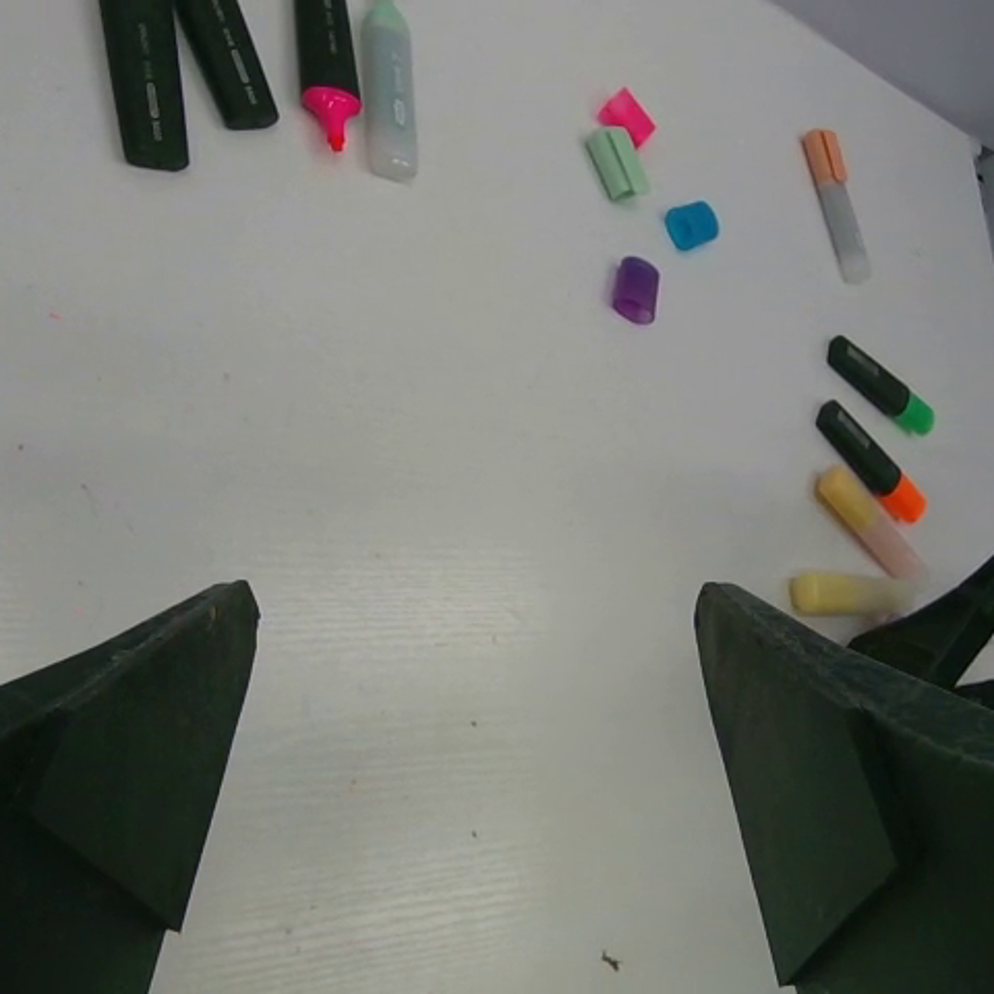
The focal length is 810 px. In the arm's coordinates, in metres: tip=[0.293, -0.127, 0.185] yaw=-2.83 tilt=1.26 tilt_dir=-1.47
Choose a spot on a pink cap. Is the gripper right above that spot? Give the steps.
Pink cap: pixel (622, 112)
Going straight down, the gripper lands at: (221, 678)
Gap right in the picture ≈ 0.188 m
Gap up in the picture ≈ 0.332 m
Picture right, in the arm's axes = (cos(yaw), sin(yaw)) = (cos(-2.83), sin(-2.83)) = (-0.952, -0.307)
Picture up, in the arm's axes = (-sin(yaw), cos(yaw)) = (0.307, -0.952)
Move = gap right × picture right + gap up × picture up = 0.188 × (-0.952, -0.307) + 0.332 × (0.307, -0.952) = (-0.077, -0.374) m
Target = tip + move = (0.293, -0.127) + (-0.077, -0.374) = (0.216, -0.501) m
Length of the move = √((-0.077)² + (-0.374)²) = 0.382 m
Lined up (within 0.02 m)? 0.382 ≥ 0.02, so no
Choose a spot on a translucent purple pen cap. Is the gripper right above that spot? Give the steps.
Translucent purple pen cap: pixel (636, 278)
Going straight down, the gripper lands at: (221, 678)
Gap right in the picture ≈ 0.195 m
Gap up in the picture ≈ 0.225 m
Picture right, in the arm's axes = (cos(yaw), sin(yaw)) = (cos(-2.83), sin(-2.83)) = (-0.952, -0.307)
Picture up, in the arm's axes = (-sin(yaw), cos(yaw)) = (0.307, -0.952)
Move = gap right × picture right + gap up × picture up = 0.195 × (-0.952, -0.307) + 0.225 × (0.307, -0.952) = (-0.117, -0.274) m
Target = tip + move = (0.293, -0.127) + (-0.117, -0.274) = (0.176, -0.401) m
Length of the move = √((-0.117)² + (-0.274)²) = 0.298 m
Lined up (within 0.02 m)? 0.298 ≥ 0.02, so no
